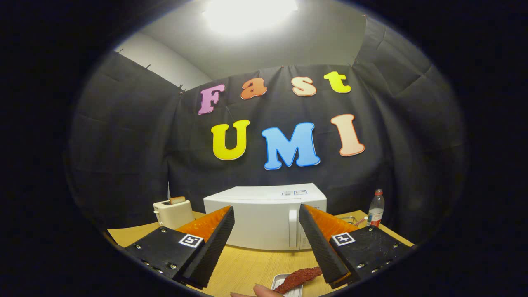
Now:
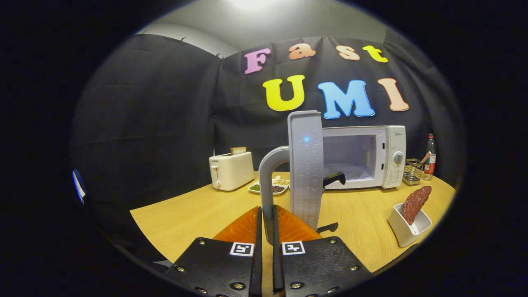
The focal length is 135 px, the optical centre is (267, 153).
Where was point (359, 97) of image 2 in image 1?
[304, 144]
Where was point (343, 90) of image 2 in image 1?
[287, 137]
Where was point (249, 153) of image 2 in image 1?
[187, 202]
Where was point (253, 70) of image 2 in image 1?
[206, 111]
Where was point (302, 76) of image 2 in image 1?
[248, 122]
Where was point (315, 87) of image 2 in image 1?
[260, 133]
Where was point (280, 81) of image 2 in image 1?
[227, 126]
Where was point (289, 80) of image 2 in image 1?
[234, 126]
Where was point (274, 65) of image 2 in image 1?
[225, 106]
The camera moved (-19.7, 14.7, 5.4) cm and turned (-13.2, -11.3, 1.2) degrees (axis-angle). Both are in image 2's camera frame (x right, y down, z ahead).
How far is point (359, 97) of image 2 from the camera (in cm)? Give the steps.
Match in image 1: (304, 144)
Lens distortion: too large to triangulate
Estimated depth ≈ 58.5 cm
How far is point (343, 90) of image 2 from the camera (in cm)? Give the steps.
Match in image 1: (287, 137)
Lens distortion: too large to triangulate
Estimated depth ≈ 62.9 cm
